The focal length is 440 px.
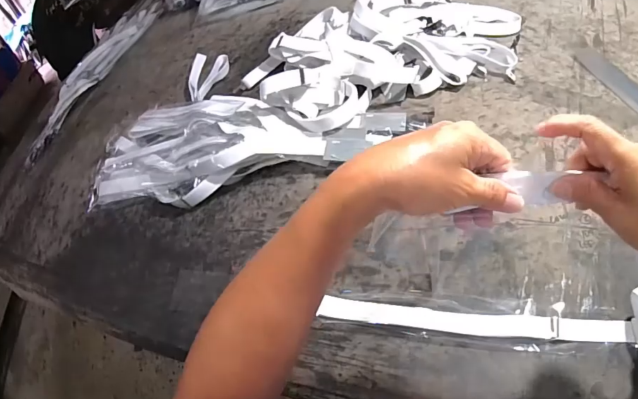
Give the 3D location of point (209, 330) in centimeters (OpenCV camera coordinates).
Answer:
(-8.0, 8.7, 29.0)

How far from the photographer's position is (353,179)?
28.4 centimetres

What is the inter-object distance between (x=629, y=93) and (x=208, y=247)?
741mm

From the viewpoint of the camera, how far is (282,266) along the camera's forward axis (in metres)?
0.288

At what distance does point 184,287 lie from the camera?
62.9cm

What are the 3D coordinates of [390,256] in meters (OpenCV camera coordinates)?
(0.093, 0.075, 0.555)

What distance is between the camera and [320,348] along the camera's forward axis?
1.699 feet

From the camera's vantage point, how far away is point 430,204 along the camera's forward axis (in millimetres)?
287

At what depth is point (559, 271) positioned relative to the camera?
0.470m

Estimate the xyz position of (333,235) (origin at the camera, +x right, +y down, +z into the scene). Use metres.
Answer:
(0.010, 0.024, 0.289)

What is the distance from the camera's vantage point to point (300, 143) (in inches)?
26.44

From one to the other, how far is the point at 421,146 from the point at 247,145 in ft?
1.451

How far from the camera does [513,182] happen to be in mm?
309

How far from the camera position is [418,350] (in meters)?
0.474

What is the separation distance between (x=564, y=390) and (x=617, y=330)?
0.328ft
